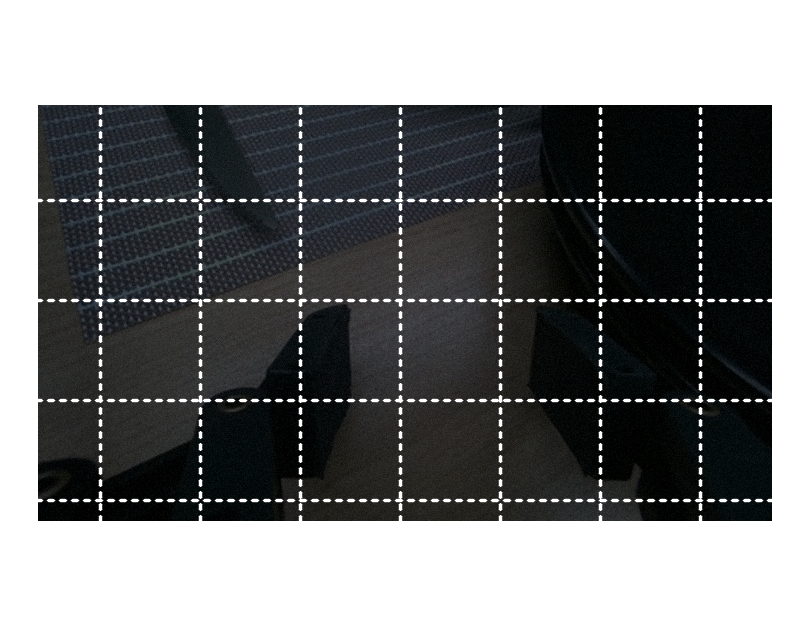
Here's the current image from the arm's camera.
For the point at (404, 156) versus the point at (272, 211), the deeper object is the point at (404, 156).
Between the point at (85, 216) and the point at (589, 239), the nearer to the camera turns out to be the point at (589, 239).
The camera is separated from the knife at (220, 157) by 5.8 in.
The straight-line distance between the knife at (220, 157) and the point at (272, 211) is 1.4 in.
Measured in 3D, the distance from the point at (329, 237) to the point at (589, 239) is 3.3 in.
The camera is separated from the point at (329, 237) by 5.3 in.
